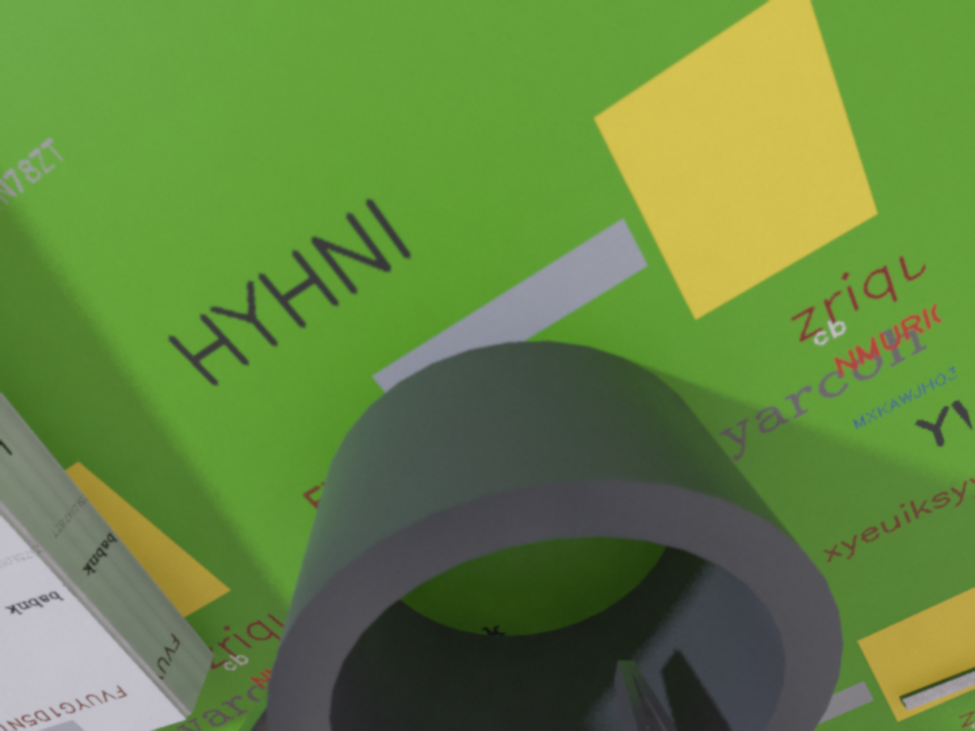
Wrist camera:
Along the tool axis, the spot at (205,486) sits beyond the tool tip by 2.2 centimetres.
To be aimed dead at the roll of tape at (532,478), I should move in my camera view up.
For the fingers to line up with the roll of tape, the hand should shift 1.1 centimetres to the right.
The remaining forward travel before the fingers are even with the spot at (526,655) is 2.2 centimetres.
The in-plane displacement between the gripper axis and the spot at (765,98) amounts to 5.5 centimetres to the right and 10.8 centimetres up.
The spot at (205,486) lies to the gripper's left.
